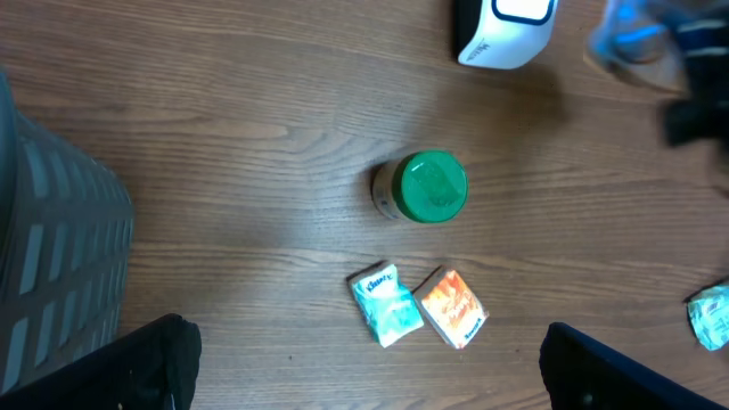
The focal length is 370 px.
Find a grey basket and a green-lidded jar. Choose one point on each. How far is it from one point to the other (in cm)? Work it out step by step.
Grey basket: pixel (66, 211), depth ≈ 17.1 cm
Green-lidded jar: pixel (422, 182), depth ≈ 32.2 cm
Gap in the image plane ≈ 19.0 cm
Depth gap = 32.2 − 17.1 = 15.1 cm
Straight-line distance = √(gap in the image plane² + depth gap²) = √(19.0² + 15.1²) = 24.3 cm
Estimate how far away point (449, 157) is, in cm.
32.9
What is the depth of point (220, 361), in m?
0.357
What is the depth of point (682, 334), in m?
0.525
